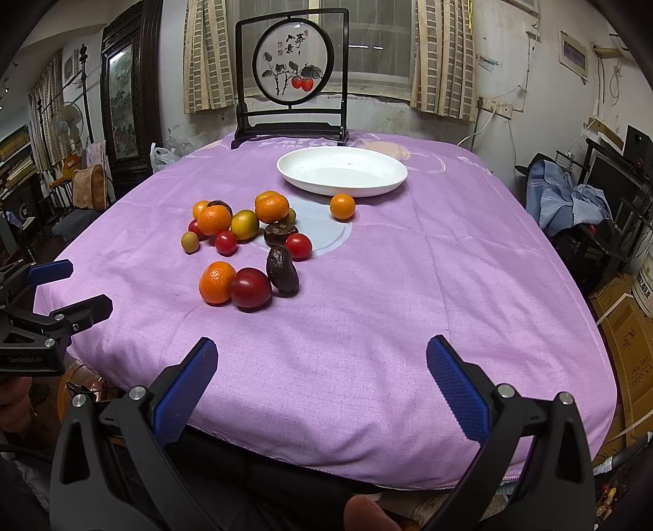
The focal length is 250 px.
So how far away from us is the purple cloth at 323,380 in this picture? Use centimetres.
~16.7 centimetres
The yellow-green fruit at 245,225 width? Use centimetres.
~3.8 centimetres
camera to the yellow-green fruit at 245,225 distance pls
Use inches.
~11.9 inches
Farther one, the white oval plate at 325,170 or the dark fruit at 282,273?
the white oval plate
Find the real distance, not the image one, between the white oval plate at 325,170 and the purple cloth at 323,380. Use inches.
~17.3 inches
